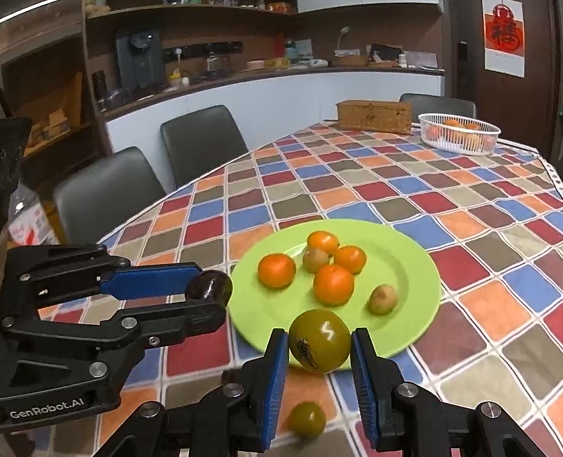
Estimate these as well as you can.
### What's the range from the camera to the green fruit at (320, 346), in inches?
About 4.2 in from the camera.

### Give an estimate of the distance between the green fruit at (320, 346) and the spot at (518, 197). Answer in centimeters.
I get 55.4 cm.

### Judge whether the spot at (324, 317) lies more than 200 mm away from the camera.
no

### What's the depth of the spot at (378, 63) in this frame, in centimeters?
Roughly 171.2 cm.

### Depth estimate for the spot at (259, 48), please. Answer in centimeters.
The depth is 193.7 cm.

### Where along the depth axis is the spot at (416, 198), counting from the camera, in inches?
That's 17.4 in.

